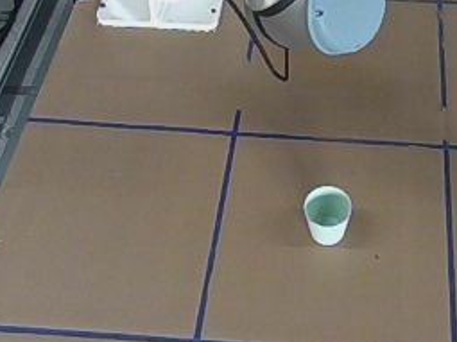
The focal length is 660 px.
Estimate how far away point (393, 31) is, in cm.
140.8
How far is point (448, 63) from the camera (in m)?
1.361
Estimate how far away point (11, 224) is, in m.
1.139
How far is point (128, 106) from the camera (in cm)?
129.9
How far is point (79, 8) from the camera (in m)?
1.448
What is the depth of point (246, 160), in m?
1.221
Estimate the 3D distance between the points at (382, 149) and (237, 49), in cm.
38.7
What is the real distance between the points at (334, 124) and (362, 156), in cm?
9.2
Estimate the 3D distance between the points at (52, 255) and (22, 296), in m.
0.081
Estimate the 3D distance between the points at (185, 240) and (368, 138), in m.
0.387
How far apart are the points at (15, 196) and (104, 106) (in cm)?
24.0
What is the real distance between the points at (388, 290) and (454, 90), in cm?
45.5
